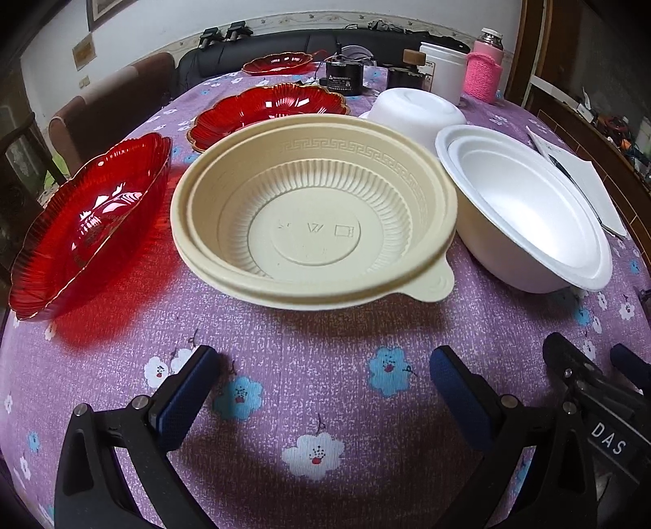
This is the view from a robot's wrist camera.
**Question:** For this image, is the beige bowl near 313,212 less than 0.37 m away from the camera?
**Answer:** Yep.

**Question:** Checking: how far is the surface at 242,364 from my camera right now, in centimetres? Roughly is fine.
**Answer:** 11 cm.

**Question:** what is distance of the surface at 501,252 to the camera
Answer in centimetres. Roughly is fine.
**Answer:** 10 cm.

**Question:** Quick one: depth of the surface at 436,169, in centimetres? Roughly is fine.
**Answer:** 11 cm.

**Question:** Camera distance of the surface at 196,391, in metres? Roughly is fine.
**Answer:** 0.08 m.

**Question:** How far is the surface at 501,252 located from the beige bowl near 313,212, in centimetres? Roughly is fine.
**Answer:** 12 cm.

